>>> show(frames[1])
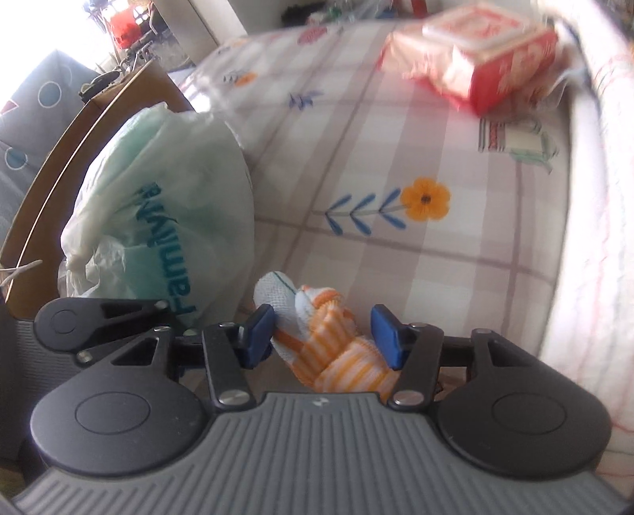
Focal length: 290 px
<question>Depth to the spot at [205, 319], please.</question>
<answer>~19.7 cm</answer>
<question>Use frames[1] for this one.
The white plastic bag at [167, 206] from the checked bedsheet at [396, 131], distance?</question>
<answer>~19.0 cm</answer>
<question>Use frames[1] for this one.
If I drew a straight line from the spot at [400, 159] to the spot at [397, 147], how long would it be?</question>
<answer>~1.4 cm</answer>
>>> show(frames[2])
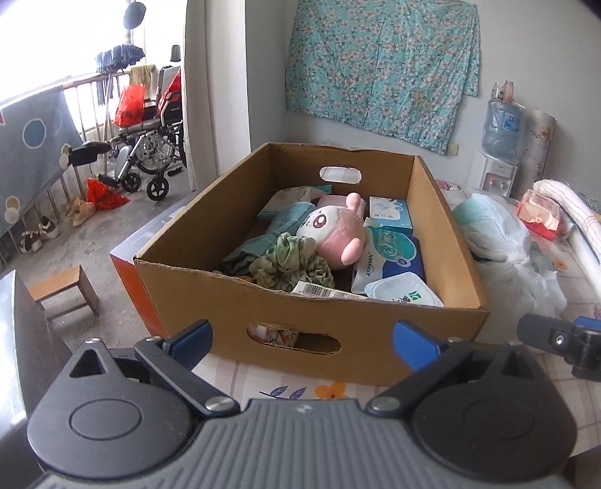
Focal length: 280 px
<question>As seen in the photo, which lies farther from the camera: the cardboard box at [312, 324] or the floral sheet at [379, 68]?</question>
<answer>The floral sheet</answer>
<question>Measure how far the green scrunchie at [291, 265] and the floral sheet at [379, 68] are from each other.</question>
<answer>~176.6 cm</answer>
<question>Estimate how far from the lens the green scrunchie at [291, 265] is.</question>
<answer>~31.0 cm</answer>
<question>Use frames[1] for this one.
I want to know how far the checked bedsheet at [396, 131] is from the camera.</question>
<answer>~23.1 cm</answer>
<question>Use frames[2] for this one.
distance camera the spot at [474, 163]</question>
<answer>~158.6 cm</answer>
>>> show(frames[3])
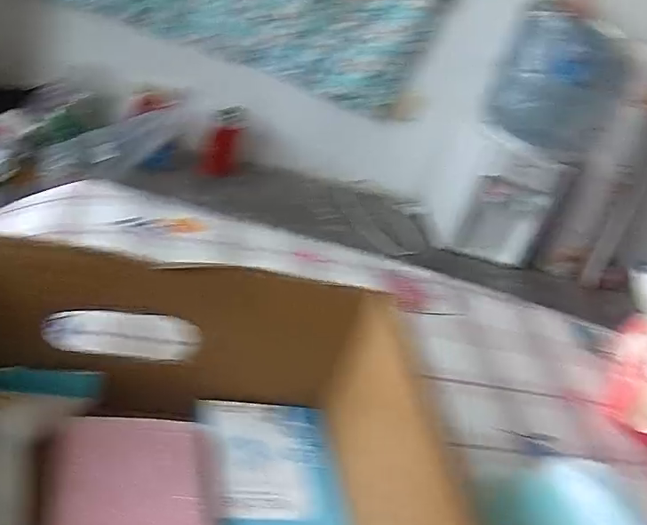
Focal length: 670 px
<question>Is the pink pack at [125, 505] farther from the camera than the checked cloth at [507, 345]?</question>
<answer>No</answer>
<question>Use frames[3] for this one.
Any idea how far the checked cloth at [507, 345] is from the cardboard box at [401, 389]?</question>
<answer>~30.3 cm</answer>
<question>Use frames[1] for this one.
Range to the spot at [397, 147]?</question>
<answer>~22.1 cm</answer>
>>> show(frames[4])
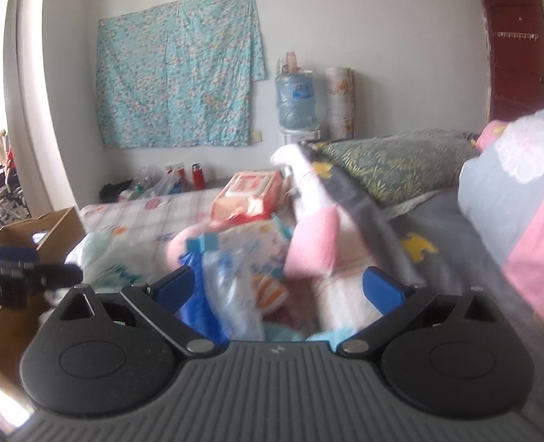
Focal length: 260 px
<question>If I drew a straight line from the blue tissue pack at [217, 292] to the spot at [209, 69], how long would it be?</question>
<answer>~175.3 cm</answer>
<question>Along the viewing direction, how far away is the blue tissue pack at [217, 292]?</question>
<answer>~28.0 cm</answer>
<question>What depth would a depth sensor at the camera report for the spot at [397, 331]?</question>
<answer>~6.2 cm</answer>
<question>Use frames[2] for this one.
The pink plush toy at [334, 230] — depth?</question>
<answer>~32.6 cm</answer>
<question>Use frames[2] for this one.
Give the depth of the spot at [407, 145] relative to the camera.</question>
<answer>~173.5 cm</answer>
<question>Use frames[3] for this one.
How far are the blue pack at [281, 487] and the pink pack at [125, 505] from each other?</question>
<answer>~8.8 cm</answer>
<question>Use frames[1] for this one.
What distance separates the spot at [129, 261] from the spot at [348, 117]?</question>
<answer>~22.3 cm</answer>
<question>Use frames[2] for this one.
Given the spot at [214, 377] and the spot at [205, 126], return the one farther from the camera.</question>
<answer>The spot at [205, 126]</answer>
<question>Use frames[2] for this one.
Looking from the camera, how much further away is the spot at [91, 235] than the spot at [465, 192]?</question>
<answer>~74.1 cm</answer>
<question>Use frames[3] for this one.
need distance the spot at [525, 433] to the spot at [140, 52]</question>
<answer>~150.9 cm</answer>
